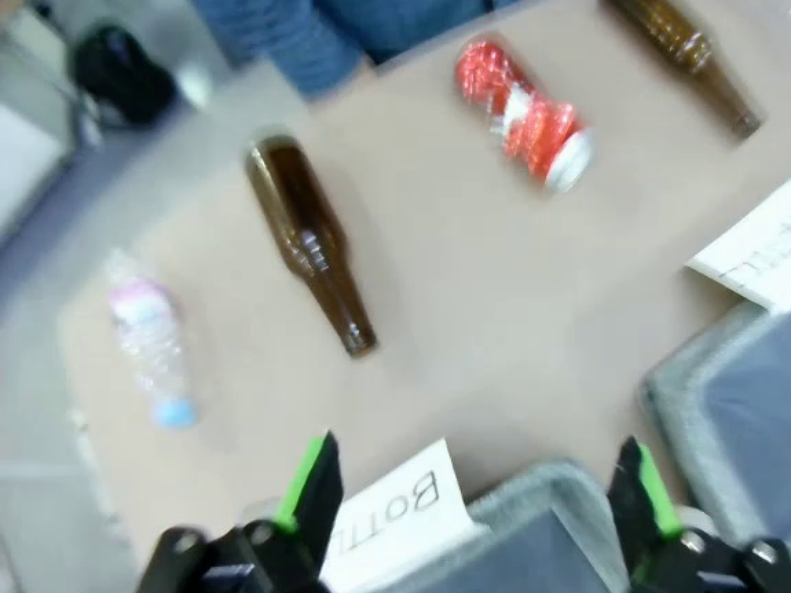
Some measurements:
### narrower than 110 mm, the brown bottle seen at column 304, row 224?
Yes.

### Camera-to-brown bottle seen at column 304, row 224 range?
369 mm.

